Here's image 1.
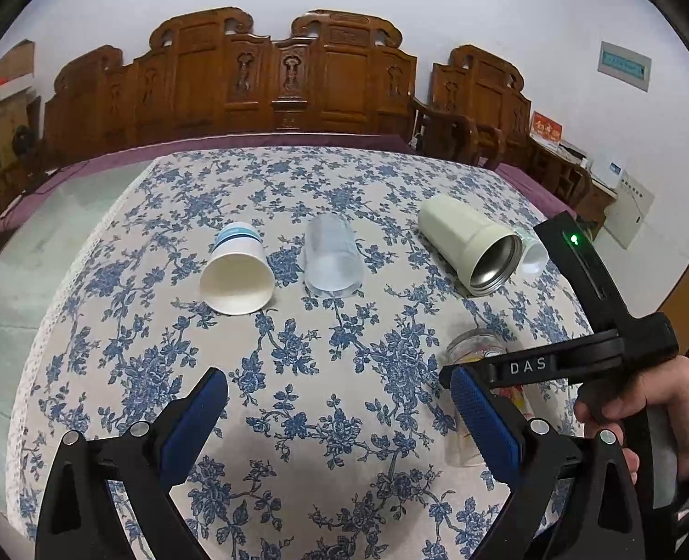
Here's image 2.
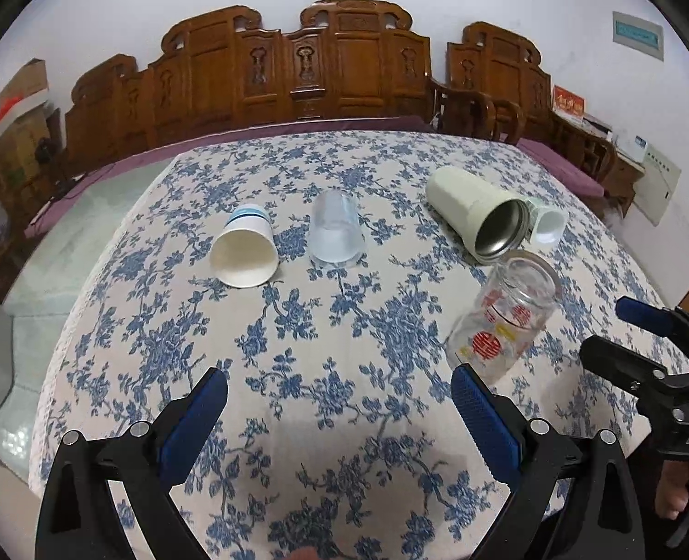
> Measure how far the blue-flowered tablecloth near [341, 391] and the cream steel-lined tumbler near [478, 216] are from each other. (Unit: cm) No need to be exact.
I get 22cm.
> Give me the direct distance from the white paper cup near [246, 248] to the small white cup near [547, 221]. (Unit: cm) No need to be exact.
Estimated: 40cm.
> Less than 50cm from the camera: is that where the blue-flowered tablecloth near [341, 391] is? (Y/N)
Y
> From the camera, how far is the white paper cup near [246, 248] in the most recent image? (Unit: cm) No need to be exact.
26cm.
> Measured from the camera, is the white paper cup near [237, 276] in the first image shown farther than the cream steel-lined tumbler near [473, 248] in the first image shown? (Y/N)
N
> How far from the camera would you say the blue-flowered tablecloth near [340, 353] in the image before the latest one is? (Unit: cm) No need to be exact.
That's 25cm.
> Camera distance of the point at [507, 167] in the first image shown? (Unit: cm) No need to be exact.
Approximately 127cm.
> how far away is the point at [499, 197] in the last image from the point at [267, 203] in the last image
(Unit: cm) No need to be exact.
About 32cm apart.
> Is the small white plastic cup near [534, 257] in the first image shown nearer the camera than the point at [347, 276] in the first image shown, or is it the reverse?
It looks like the point at [347, 276] in the first image shown is nearer.
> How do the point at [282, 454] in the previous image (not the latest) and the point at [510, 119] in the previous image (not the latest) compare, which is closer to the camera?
The point at [282, 454] in the previous image (not the latest) is nearer.
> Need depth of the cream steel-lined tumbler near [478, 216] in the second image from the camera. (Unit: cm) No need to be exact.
The depth is 27cm.
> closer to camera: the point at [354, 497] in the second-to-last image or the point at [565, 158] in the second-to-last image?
Should be the point at [354, 497] in the second-to-last image.
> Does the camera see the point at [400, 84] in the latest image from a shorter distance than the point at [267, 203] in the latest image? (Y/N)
N
